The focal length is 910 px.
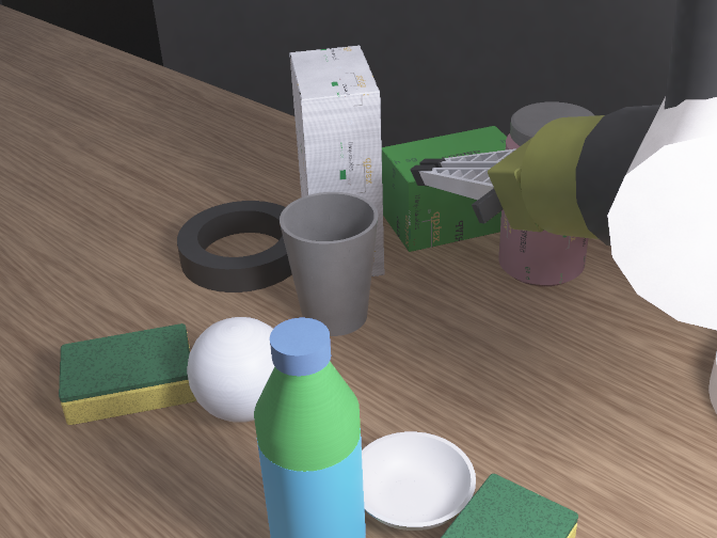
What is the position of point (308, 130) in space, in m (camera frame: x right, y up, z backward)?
(-0.038, 0.105, -0.690)

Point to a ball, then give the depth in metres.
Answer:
(230,367), 0.592 metres

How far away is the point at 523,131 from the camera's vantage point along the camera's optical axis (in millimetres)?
688

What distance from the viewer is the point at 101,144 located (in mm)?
1005

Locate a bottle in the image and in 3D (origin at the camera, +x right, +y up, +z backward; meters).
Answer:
(309, 439), at (-0.024, -0.085, -0.456)

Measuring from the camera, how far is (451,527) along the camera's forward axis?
0.515 meters

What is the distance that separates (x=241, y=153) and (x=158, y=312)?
28.2cm

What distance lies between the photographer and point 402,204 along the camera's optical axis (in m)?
0.791

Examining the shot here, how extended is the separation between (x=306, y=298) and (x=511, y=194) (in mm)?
214

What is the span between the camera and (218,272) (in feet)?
2.476

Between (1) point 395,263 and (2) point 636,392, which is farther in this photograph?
(1) point 395,263

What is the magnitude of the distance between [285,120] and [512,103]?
1.135ft

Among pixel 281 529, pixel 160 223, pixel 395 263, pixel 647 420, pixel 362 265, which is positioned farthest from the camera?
pixel 160 223

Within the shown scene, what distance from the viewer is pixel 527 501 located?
53.0 cm

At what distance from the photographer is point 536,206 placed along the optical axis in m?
0.518

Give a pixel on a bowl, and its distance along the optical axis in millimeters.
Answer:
(415, 480), 582 millimeters

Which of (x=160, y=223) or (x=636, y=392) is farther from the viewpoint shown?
(x=160, y=223)

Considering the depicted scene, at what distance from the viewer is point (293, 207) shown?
697 mm

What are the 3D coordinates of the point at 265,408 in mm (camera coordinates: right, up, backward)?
(-48, -71, -465)
